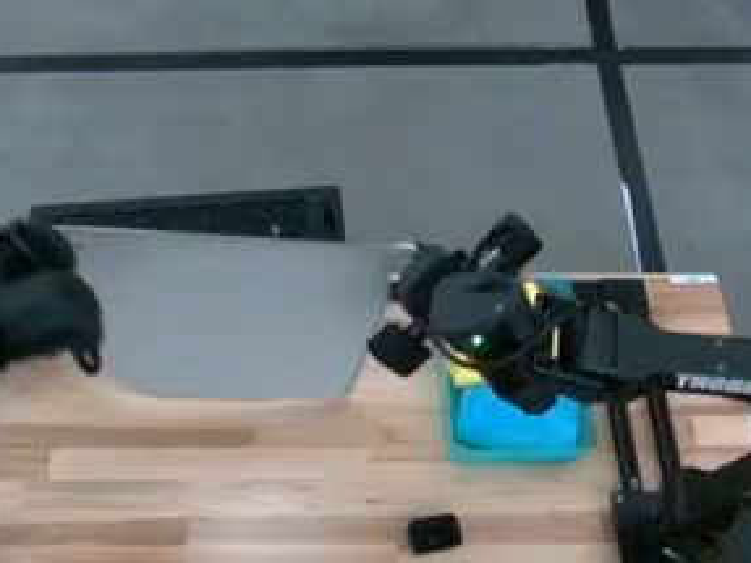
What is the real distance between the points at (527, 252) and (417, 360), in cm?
14.3
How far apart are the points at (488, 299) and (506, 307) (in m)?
0.016
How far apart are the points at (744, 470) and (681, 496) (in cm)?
7.8
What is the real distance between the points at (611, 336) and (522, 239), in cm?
13.3
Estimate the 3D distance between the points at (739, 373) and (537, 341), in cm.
15.5
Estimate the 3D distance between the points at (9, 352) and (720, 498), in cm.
70.5
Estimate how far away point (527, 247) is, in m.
0.763
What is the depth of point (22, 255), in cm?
67.7
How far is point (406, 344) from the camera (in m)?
0.797
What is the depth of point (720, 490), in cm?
85.5
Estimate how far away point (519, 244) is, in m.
0.757
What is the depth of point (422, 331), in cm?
80.6
